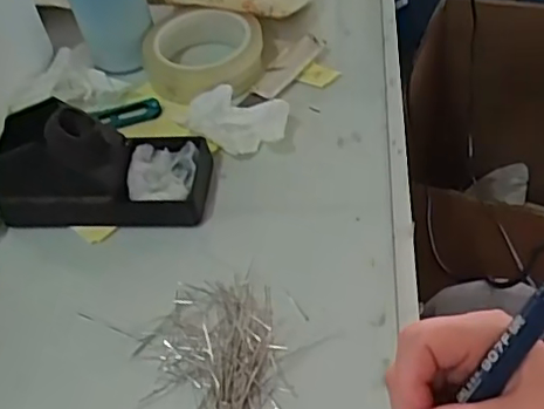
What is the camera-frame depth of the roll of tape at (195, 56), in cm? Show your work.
Opposite edges: (142, 53), (262, 53)
Real size parallel to the image plane ≈ 10.9 cm
Size in pixels = 262 − 142 = 120 px
Focal length ≈ 670 px
Depth = focal length × real size ÷ size in pixels = 670 × 10.9 ÷ 120 = 60.9 cm
